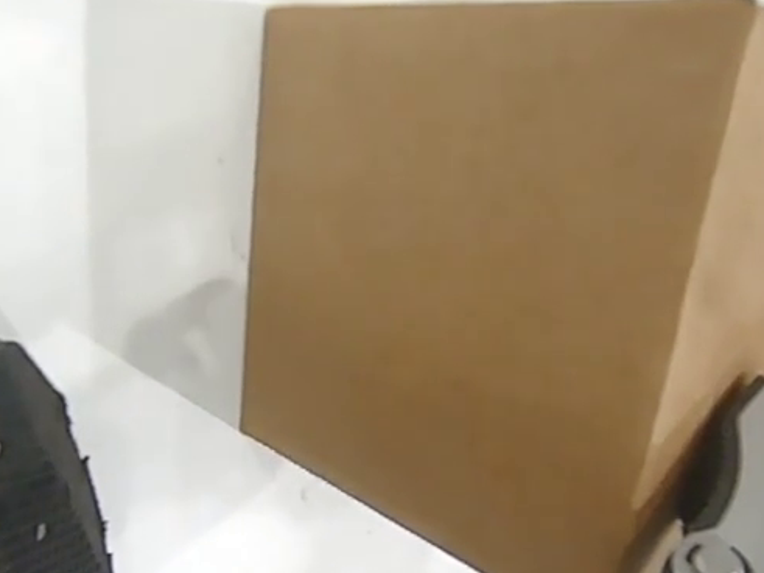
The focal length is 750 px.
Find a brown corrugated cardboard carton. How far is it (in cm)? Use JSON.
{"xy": [539, 231], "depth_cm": 10.3}
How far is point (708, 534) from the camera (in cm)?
9.3
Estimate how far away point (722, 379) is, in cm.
11.0
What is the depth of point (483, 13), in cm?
10.2
